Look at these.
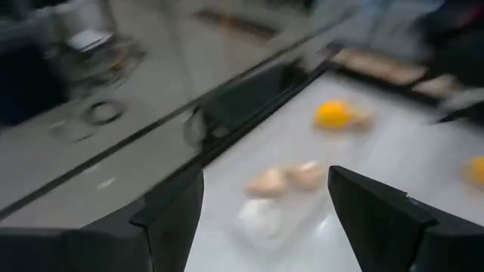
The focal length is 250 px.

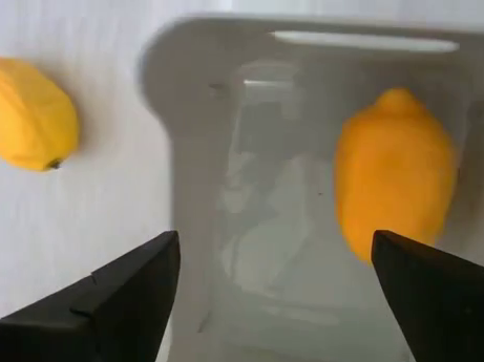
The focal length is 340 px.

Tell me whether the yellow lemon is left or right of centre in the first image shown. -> right
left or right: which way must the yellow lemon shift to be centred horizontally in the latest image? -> right
